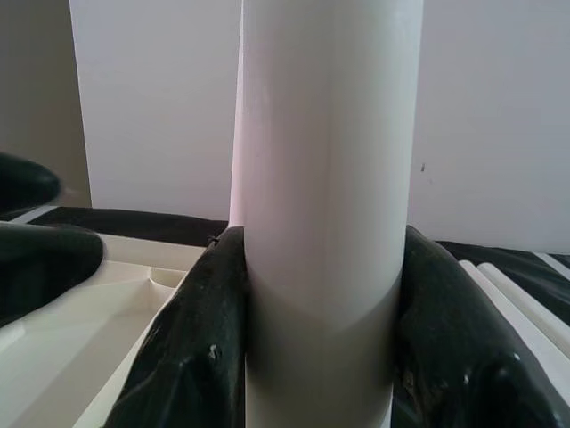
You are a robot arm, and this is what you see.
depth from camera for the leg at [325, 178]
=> 6.0 cm.
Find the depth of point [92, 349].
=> 28.9 cm.
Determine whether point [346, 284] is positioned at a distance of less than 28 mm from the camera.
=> No.
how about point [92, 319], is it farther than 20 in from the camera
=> No.
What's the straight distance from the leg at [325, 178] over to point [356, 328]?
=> 2.8 cm.
